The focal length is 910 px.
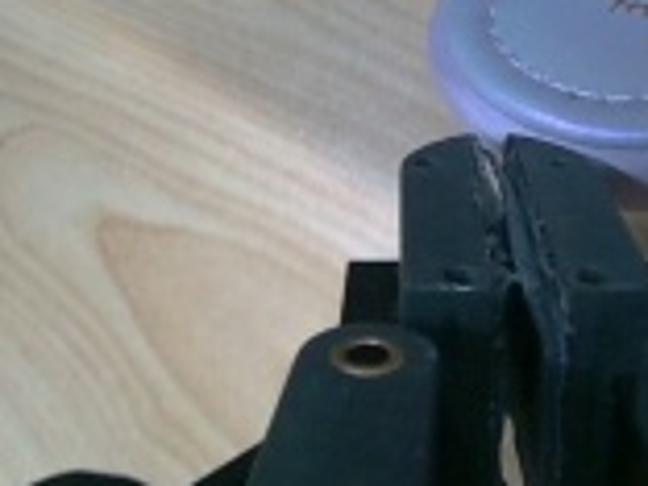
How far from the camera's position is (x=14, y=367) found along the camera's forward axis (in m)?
0.162

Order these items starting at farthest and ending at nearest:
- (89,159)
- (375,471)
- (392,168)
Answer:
(89,159)
(392,168)
(375,471)

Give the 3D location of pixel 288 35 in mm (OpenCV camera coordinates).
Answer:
(-7, -40, 174)

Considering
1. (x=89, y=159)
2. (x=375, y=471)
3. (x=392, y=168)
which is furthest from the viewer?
(x=89, y=159)

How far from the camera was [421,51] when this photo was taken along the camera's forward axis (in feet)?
0.511

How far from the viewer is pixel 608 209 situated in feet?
0.274

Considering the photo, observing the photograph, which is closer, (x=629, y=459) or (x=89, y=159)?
(x=629, y=459)

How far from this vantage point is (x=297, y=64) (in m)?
0.168

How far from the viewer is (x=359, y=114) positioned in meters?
0.156

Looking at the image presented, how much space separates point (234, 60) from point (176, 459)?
78 mm

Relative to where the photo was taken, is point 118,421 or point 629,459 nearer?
point 629,459

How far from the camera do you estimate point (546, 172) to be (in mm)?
90

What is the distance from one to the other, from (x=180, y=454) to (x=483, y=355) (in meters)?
0.073

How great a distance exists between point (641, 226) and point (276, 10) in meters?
0.093

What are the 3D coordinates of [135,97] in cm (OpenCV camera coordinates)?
(-3.8, -3.0, 18.5)

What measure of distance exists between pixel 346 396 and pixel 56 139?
139 mm

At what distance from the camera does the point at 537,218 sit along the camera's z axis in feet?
0.276

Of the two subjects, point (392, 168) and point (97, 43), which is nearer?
point (392, 168)

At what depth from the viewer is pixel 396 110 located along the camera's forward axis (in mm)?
152

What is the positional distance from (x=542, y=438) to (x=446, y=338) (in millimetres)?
12

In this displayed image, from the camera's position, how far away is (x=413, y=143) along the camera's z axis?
0.147 meters

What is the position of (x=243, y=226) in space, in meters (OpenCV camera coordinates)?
(-0.013, -0.003, 0.155)

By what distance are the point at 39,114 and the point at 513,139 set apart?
0.129m
